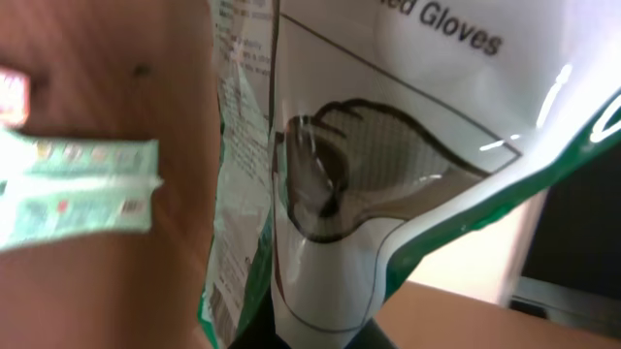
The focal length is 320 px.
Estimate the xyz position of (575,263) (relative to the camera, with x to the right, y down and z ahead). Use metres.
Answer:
(0.494, 0.166, 0.574)

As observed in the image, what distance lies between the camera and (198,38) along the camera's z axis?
0.34 meters

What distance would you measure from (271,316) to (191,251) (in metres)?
0.34

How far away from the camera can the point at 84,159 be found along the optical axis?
24.0cm

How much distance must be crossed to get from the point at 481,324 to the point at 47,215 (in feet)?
2.48

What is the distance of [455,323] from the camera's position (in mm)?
671

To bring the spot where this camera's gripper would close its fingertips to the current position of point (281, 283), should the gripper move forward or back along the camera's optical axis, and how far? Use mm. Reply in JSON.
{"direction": "back", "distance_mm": 28}

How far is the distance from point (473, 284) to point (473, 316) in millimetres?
67

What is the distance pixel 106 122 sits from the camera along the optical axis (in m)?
0.27

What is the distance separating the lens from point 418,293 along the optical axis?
748mm

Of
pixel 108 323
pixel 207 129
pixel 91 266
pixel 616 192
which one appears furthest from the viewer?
pixel 616 192

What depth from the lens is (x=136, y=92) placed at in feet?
0.95

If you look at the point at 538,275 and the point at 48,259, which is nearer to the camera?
the point at 48,259

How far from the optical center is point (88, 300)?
0.911 ft

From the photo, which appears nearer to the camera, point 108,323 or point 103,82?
point 103,82

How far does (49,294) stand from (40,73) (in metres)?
0.17

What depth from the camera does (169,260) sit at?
0.35 m

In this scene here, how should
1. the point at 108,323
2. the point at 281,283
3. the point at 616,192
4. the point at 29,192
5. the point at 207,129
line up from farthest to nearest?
1. the point at 616,192
2. the point at 207,129
3. the point at 108,323
4. the point at 29,192
5. the point at 281,283

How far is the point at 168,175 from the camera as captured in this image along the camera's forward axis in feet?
1.09

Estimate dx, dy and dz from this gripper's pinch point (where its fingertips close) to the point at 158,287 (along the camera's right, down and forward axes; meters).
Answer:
(-0.161, 0.089, 0.245)

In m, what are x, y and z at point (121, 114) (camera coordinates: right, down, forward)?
(-0.167, -0.052, 0.281)

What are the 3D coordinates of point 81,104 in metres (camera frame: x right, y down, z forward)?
(-0.183, -0.056, 0.252)

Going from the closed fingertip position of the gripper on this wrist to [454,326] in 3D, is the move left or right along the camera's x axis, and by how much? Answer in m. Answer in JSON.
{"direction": "right", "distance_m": 0.313}

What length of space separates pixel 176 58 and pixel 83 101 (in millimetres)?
101

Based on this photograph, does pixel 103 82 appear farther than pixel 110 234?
No

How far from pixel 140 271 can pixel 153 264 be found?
1.5 cm

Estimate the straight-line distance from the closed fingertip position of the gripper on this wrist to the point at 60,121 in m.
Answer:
0.25
